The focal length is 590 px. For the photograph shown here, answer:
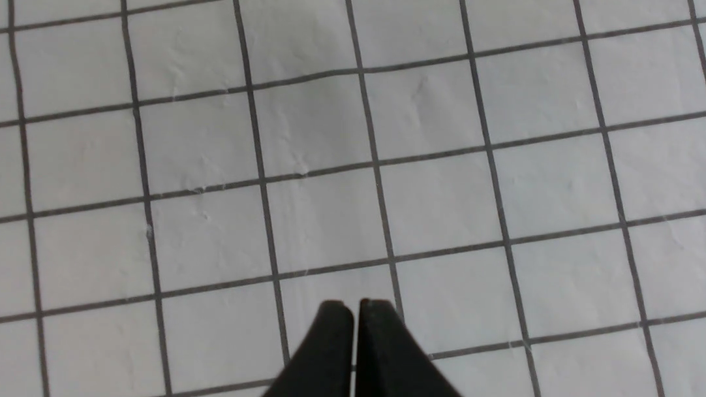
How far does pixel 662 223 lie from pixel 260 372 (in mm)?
174

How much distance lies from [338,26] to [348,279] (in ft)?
0.351

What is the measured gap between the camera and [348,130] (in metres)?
0.245

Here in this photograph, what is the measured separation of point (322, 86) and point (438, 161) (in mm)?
58

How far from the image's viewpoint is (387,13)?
0.252 metres

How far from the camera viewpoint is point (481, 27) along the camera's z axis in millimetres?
253

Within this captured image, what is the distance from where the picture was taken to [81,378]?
0.765 feet

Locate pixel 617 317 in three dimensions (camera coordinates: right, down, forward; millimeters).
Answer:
(106, 47, 239)

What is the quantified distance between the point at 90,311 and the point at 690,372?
0.788 feet

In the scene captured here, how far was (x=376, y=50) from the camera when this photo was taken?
250mm

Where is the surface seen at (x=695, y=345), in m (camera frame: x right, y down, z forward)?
(0.136, 0.058, 0.238)

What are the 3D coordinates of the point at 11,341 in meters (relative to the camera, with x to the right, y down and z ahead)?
(-0.136, 0.057, 0.234)

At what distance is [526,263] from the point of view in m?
0.241

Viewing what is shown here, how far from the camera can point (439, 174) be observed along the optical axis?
0.244 meters

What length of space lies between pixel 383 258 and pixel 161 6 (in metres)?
0.143

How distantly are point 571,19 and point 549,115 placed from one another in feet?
0.143

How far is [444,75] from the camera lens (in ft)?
0.820

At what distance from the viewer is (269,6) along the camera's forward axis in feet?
0.822
